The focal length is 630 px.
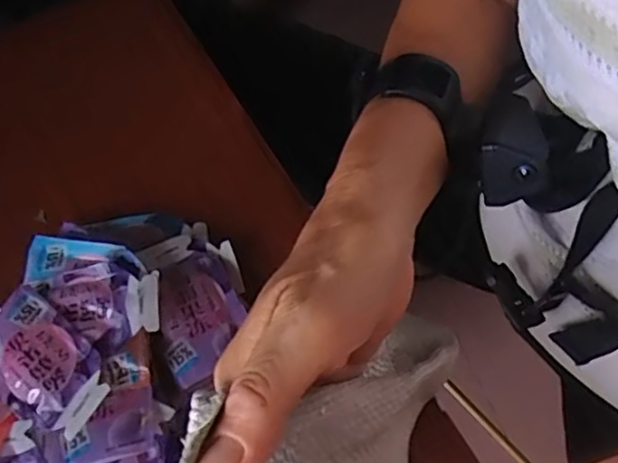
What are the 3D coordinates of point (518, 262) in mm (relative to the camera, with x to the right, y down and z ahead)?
(125, 19, 372)

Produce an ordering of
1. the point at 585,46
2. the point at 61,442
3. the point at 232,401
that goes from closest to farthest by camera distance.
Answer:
1. the point at 232,401
2. the point at 585,46
3. the point at 61,442

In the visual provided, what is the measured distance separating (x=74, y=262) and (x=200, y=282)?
0.07 m

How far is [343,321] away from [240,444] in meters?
0.05

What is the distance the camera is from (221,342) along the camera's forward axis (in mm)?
309

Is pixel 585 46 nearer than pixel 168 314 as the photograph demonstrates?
Yes

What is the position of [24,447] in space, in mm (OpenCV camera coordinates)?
(-133, 101, 295)

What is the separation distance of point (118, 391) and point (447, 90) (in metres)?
0.21

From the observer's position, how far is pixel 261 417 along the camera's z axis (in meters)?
0.18

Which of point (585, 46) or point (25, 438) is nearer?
point (585, 46)

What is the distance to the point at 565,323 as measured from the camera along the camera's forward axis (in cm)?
34.9

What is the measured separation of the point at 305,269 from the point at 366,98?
0.393ft

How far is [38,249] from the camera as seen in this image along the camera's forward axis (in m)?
0.34

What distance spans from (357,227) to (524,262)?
0.609 ft

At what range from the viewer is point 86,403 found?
0.964ft

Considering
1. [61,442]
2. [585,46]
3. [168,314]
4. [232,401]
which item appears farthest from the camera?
[168,314]

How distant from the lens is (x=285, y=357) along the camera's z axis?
0.19 meters

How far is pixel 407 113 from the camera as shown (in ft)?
0.92

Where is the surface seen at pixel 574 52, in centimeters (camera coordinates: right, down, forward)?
(10.7, -7.2, 25.1)

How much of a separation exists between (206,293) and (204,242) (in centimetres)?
3.0

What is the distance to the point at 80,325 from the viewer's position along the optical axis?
31.2 centimetres

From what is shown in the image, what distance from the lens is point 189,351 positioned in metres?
0.31

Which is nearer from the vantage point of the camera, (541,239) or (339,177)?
(339,177)
